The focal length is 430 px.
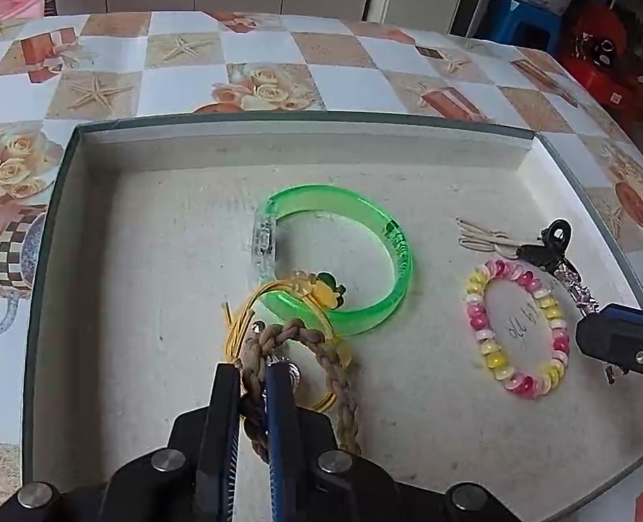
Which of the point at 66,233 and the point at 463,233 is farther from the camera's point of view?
the point at 463,233

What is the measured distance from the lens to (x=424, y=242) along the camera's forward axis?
0.732 feet

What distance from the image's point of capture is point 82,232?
0.176m

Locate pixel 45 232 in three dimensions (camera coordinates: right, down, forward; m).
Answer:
(-0.108, -0.012, 0.145)

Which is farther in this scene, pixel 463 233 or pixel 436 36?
pixel 436 36

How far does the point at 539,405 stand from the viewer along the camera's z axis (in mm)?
179

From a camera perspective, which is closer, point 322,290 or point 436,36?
point 322,290

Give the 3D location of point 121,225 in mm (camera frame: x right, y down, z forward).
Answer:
(-97, -18, 193)

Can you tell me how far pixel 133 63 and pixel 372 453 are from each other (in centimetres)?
30.9

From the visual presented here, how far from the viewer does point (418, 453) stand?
0.157m

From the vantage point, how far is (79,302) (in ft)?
0.524

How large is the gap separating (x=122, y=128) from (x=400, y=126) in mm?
153

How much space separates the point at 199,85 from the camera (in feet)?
0.914

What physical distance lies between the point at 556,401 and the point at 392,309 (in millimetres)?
99

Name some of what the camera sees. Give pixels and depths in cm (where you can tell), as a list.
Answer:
- shallow grey-rimmed tray (44, 278): 13.4 cm
- pink-and-yellow beaded bracelet (516, 327)
- yellow cord bracelet (245, 313)
- brown braided bracelet (330, 369)
- checkered table (180, 68): 29.0 cm
- translucent green bangle (383, 271)

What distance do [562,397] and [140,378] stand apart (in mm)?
196

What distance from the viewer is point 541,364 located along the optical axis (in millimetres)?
193

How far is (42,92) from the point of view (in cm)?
24.0
